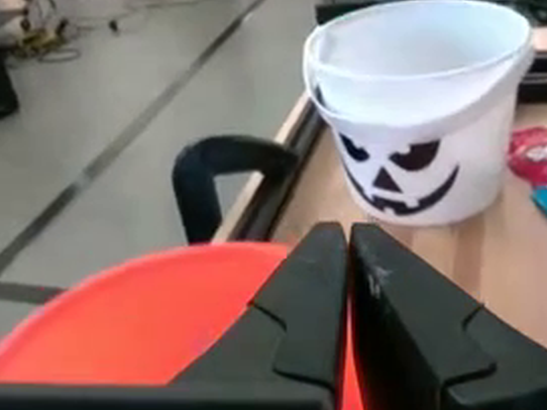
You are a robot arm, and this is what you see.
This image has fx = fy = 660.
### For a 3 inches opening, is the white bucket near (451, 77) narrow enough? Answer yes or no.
No.

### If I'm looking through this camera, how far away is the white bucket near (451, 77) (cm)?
37.4

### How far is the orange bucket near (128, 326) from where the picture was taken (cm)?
25.9

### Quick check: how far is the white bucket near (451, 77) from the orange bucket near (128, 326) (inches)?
8.8

